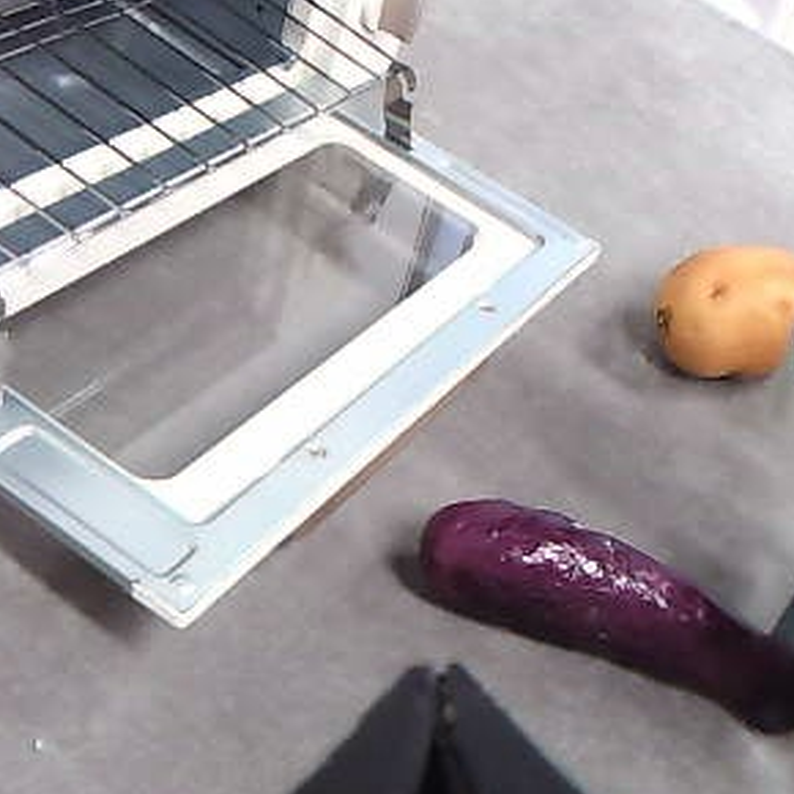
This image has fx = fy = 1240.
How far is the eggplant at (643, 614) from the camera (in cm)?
45.0
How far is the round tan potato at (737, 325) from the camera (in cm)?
58.1
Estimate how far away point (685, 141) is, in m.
0.755
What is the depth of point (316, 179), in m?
0.611
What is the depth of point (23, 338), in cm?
47.9
